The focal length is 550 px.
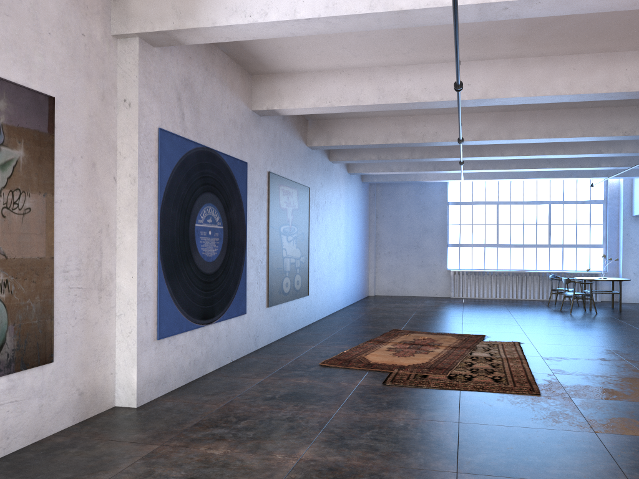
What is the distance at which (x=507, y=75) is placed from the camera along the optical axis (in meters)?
7.13

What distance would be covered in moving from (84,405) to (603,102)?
8784 mm

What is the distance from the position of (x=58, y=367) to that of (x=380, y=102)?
16.6 feet

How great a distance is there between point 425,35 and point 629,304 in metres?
12.3

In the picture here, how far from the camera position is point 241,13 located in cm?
483

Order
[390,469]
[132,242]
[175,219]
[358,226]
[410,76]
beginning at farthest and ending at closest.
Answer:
[358,226] > [410,76] > [175,219] > [132,242] > [390,469]

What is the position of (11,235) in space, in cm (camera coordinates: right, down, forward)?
(-240, -12, 401)

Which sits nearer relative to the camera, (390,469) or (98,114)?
(390,469)

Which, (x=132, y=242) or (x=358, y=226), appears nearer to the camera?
(x=132, y=242)

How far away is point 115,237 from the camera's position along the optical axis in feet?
17.1

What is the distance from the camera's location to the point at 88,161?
190 inches

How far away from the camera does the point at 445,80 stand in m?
7.29

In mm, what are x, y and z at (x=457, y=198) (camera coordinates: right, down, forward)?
(3605, -1685, 17378)

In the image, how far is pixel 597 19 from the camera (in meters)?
5.89

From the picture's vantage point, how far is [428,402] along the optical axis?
5.43 m

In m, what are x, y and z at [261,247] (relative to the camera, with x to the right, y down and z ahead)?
(-1.22, -0.06, 8.32)

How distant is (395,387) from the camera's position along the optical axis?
6.03 m

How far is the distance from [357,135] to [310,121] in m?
0.97

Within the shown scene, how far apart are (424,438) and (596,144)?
8974 millimetres

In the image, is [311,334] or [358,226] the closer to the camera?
[311,334]

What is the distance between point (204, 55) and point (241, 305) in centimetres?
324

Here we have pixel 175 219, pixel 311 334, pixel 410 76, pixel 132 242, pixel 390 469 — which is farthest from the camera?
pixel 311 334

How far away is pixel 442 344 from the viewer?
850 cm
